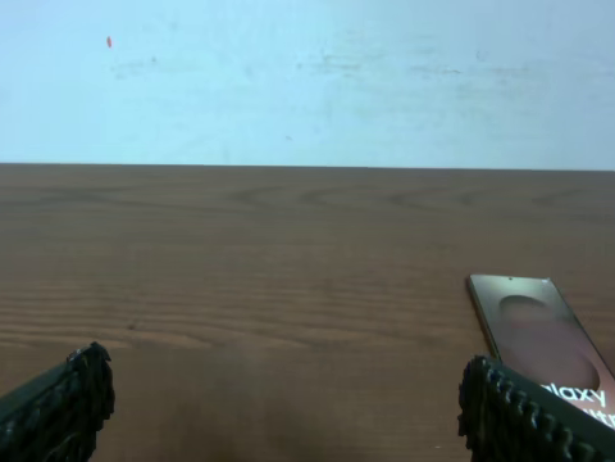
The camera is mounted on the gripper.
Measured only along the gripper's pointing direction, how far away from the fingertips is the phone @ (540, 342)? 0.189 meters from the fingertips.
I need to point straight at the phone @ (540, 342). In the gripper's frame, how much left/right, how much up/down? You'd move 0.202 meters right and 0.153 meters down.
